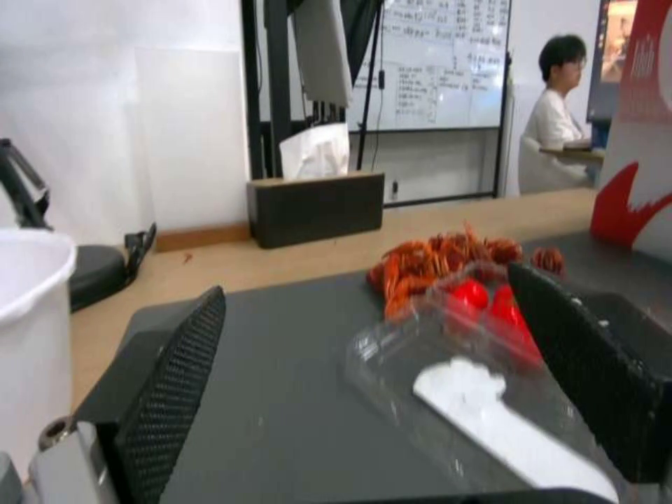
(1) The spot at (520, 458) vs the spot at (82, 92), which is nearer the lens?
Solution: The spot at (520, 458)
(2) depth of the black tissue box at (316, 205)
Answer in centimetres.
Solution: 55.3 centimeters
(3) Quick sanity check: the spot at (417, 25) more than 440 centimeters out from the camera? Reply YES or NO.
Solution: NO
